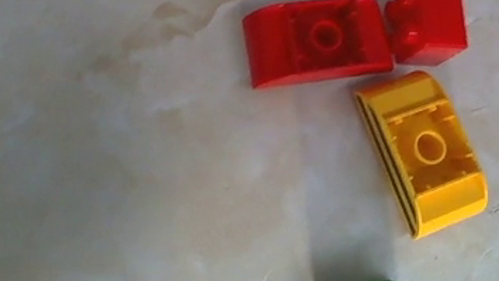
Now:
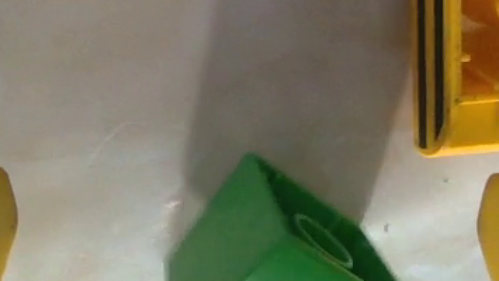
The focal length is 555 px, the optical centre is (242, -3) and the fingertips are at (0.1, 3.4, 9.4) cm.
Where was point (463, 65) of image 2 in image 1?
[411, 180]
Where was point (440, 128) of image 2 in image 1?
[414, 215]
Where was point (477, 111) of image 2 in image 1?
[425, 201]
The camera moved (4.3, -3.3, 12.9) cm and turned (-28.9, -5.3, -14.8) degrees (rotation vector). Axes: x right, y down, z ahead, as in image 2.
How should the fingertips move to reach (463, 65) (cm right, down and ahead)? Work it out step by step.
In image 1: (411, 180)
Lens distortion: small
Without the rotation = (411, 180) rotated by (28.9, 5.3, 14.8) degrees = (443, -60)
Parallax in y = -60 - 65 = -125 px
Pixels from centre = -60 - (-3) = -57 px
Depth = (focal length · move down - pixels from centre · move ahead) / parallax = (555 · (-3.3) - (-57) · 12.9) / (-125) = (-1831.5 - (-735.3)) / (-125) = -1096.2 / (-125) = 8.8 cm
Right of the camera = (x - centre x) · depth / focal length = (463 - 242) · 8.8 / 555 = 3.5 cm
Down from the camera = (y - centre y) · depth / focal length = (65 - (-3)) · 8.8 / 555 = 1.1 cm
Offset = (right, down, depth) - fingertips = (3.5, 1.1, 8.8) - (0.1, 3.4, 9.4) = (3.4, -2.3, -0.6) cm
Is that point where the fingertips would close? no
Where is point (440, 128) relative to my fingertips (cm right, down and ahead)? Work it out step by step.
In image 1: (414, 215)
Lens distortion: small
Without the rotation = (414, 215) rotated by (28.9, 5.3, 14.8) degrees = (432, -30)
Parallax in y = -30 - 128 = -158 px
Pixels from centre = -30 - (-3) = -27 px
Depth = (focal length · move down - pixels from centre · move ahead) / parallax = (555 · (-3.3) - (-27) · 12.9) / (-158) = (-1831.5 - (-348.3)) / (-158) = -1483.2 / (-158) = 9.4 cm
Right of the camera = (x - centre x) · depth / focal length = (440 - 242) · 9.4 / 555 = 3.4 cm
Down from the camera = (y - centre y) · depth / focal length = (128 - (-3)) · 9.4 / 555 = 2.2 cm
Offset = (right, down, depth) - fingertips = (3.4, 2.2, 9.4) - (0.1, 3.4, 9.4) = (3.3, -1.2, 0.0) cm
Is that point where the fingertips would close? maybe
